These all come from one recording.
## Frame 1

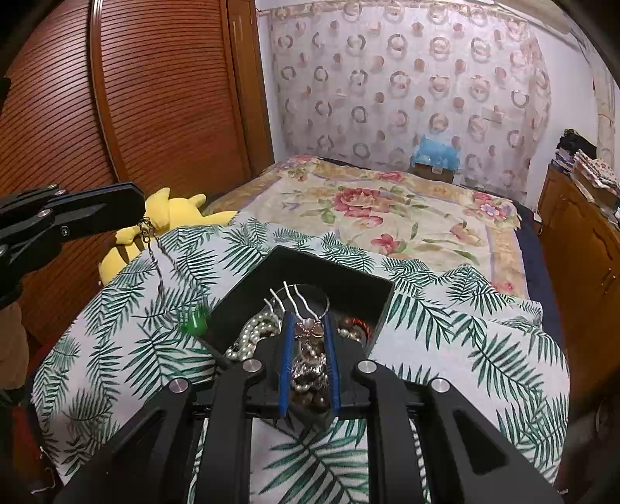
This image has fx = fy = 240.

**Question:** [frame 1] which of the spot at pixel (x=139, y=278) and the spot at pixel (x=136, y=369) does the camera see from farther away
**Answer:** spot at pixel (x=139, y=278)

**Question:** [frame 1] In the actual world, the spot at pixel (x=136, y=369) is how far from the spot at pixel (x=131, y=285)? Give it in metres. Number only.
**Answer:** 0.168

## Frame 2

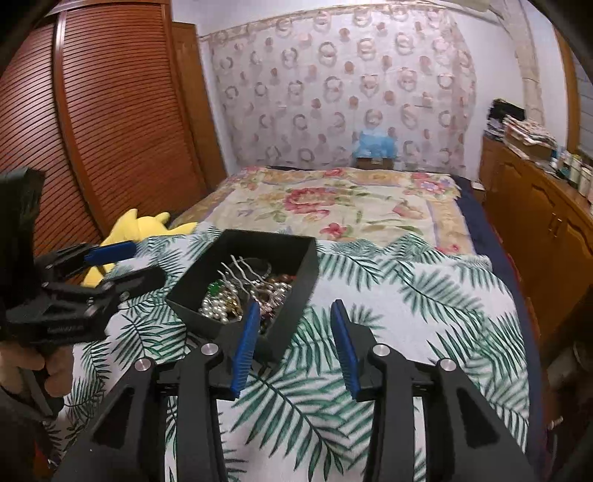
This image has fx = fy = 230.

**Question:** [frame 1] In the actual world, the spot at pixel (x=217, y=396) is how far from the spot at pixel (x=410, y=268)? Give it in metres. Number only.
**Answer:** 0.673

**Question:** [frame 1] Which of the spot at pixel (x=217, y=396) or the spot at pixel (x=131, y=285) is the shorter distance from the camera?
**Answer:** spot at pixel (x=217, y=396)

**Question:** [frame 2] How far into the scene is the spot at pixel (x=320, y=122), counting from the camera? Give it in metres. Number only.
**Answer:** 1.750

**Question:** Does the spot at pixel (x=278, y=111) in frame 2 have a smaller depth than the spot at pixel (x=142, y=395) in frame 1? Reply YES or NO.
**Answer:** NO

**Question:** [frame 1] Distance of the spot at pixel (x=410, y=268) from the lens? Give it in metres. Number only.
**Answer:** 0.651

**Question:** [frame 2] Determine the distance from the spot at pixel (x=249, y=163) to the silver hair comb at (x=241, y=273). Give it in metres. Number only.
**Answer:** 2.192

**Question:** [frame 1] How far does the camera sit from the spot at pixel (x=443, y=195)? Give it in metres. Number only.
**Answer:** 1.002

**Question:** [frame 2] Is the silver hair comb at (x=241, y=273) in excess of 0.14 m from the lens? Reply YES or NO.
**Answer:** YES

